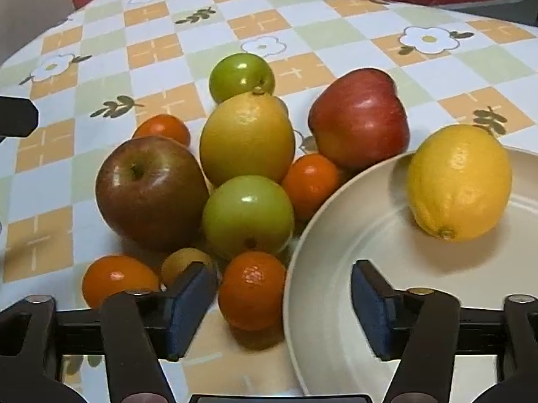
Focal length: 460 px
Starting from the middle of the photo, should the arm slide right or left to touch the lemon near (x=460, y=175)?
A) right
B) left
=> A
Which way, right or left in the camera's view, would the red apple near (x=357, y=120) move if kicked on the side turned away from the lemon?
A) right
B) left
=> A
